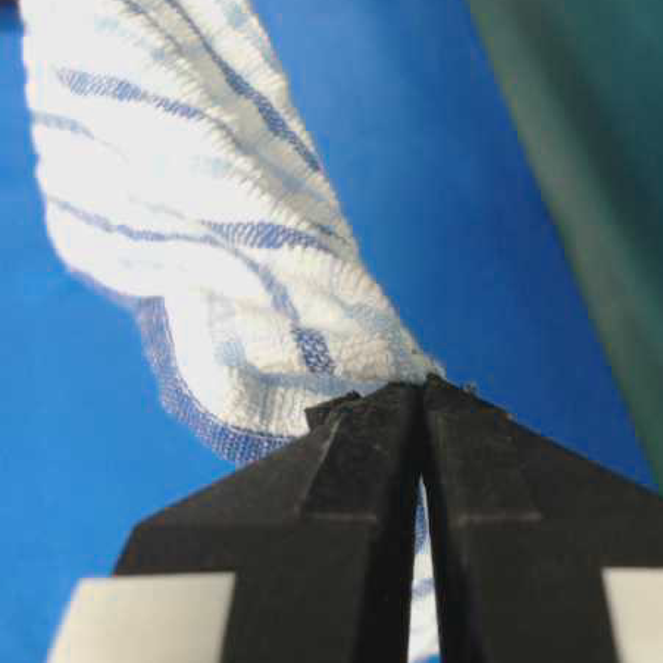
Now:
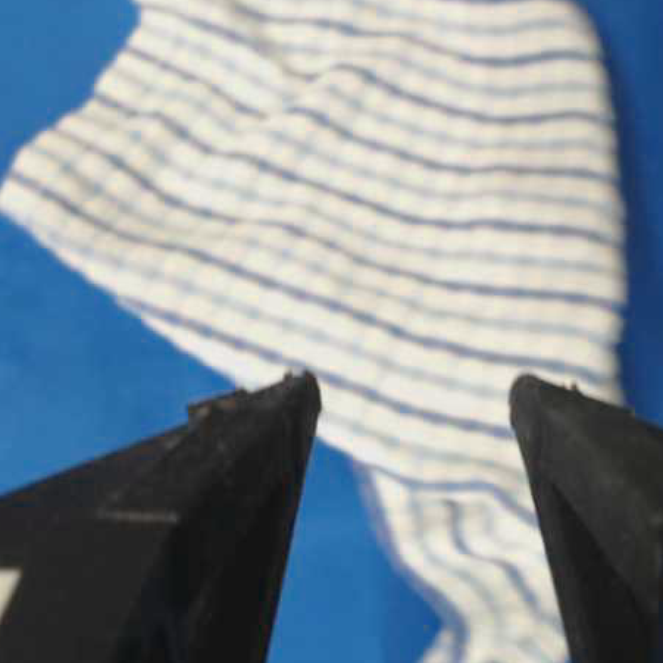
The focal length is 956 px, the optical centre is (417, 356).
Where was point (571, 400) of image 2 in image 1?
on the gripper
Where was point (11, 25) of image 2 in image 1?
out of view
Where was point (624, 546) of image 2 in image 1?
on the gripper
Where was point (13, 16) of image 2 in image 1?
out of view
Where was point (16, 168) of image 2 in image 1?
out of view
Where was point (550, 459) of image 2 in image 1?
on the gripper
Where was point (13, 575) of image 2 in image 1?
on the gripper
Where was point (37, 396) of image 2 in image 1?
out of view
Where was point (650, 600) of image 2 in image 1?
on the gripper
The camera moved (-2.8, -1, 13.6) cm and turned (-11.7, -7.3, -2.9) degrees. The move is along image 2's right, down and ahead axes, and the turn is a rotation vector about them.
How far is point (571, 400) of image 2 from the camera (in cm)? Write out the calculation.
In image 1: it moves with the camera, so can't triangulate
Depth ≈ 13.5 cm
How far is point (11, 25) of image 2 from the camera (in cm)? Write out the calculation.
In image 1: out of view, so can't triangulate
Depth ≈ 38.6 cm
